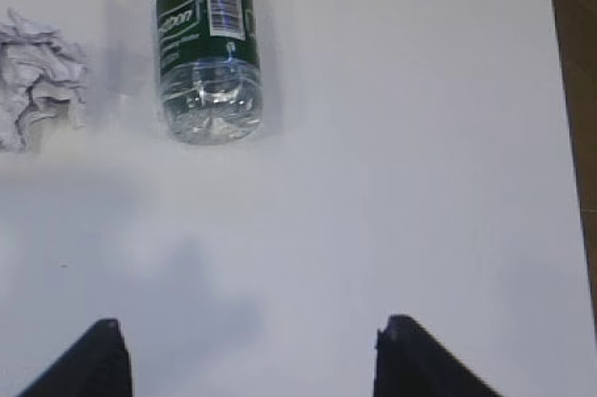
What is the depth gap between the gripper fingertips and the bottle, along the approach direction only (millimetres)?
270 millimetres
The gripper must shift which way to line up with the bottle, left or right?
left
